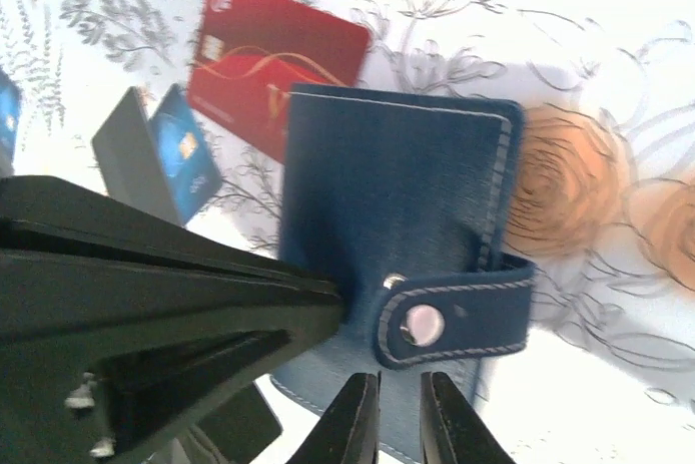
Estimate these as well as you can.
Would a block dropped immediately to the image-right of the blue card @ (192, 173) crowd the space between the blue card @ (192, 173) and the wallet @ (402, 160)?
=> Yes
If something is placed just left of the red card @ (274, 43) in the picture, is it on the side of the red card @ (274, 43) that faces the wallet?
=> No
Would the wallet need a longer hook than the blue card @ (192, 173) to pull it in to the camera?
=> No
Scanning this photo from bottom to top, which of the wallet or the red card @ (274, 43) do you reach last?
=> The red card
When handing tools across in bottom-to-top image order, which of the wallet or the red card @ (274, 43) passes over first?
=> The wallet
